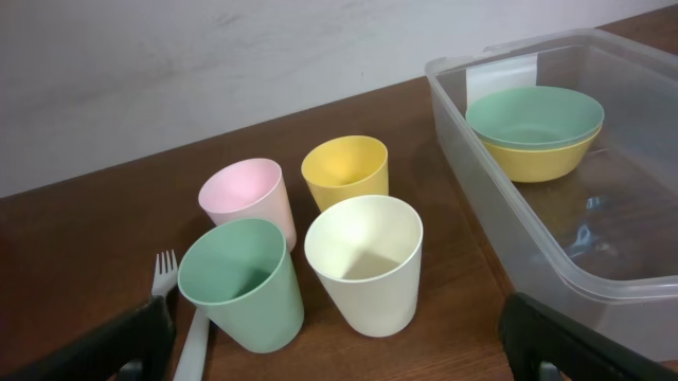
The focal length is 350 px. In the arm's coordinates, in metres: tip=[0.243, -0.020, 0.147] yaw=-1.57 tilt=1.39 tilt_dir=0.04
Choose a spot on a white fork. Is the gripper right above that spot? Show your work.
White fork: at (165, 266)
Going straight down, the gripper lands: below the picture
Error right in the picture: about -0.224 m
Error up in the picture: about 0.188 m
Picture right, in the arm's axes = (cos(yaw), sin(yaw)) = (cos(-1.57), sin(-1.57)) = (0.001, -1.000)
Picture up, in the arm's axes = (-sin(yaw), cos(yaw)) = (1.000, 0.001)
Move = error right * picture right + error up * picture up = -0.224 * (0.001, -1.000) + 0.188 * (1.000, 0.001) = (0.188, 0.224) m
Goal = tip + move = (0.243, -0.020) + (0.188, 0.224) = (0.431, 0.204) m
Length of the move = sqrt(0.188^2 + 0.224^2) = 0.292 m
Lined up (within 0.02 m)? 0.292 >= 0.02, so no
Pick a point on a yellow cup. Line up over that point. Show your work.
Yellow cup: at (344, 165)
Going straight down, the gripper lands: below the picture
Error right in the picture: about -0.017 m
Error up in the picture: about 0.228 m
Picture right, in the arm's axes = (cos(yaw), sin(yaw)) = (cos(-1.57), sin(-1.57)) = (0.001, -1.000)
Picture up, in the arm's axes = (-sin(yaw), cos(yaw)) = (1.000, 0.001)
Move = error right * picture right + error up * picture up = -0.017 * (0.001, -1.000) + 0.228 * (1.000, 0.001) = (0.228, 0.017) m
Goal = tip + move = (0.243, -0.020) + (0.228, 0.017) = (0.471, -0.003) m
Length of the move = sqrt(0.228^2 + 0.017^2) = 0.229 m
Lined up before the move (within 0.02 m)? 0.229 >= 0.02, so no
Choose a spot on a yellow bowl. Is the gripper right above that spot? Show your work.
Yellow bowl: at (528, 165)
Going straight down, the gripper lands: below the picture
Error right in the picture: about 0.156 m
Error up in the picture: about 0.223 m
Picture right, in the arm's axes = (cos(yaw), sin(yaw)) = (cos(-1.57), sin(-1.57)) = (0.001, -1.000)
Picture up, in the arm's axes = (-sin(yaw), cos(yaw)) = (1.000, 0.001)
Move = error right * picture right + error up * picture up = 0.156 * (0.001, -1.000) + 0.223 * (1.000, 0.001) = (0.223, -0.156) m
Goal = tip + move = (0.243, -0.020) + (0.223, -0.156) = (0.466, -0.176) m
Length of the move = sqrt(0.223^2 + (-0.156)^2) = 0.272 m
Lined up (within 0.02 m)? 0.272 >= 0.02, so no
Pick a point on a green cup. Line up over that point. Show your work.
Green cup: at (238, 285)
Going straight down, the gripper lands: below the picture
Error right in the picture: about -0.116 m
Error up in the picture: about 0.129 m
Picture right, in the arm's axes = (cos(yaw), sin(yaw)) = (cos(-1.57), sin(-1.57)) = (0.001, -1.000)
Picture up, in the arm's axes = (-sin(yaw), cos(yaw)) = (1.000, 0.001)
Move = error right * picture right + error up * picture up = -0.116 * (0.001, -1.000) + 0.129 * (1.000, 0.001) = (0.129, 0.116) m
Goal = tip + move = (0.243, -0.020) + (0.129, 0.116) = (0.372, 0.096) m
Length of the move = sqrt(0.129^2 + 0.116^2) = 0.173 m
Lined up before the move (within 0.02 m)? 0.173 >= 0.02, so no
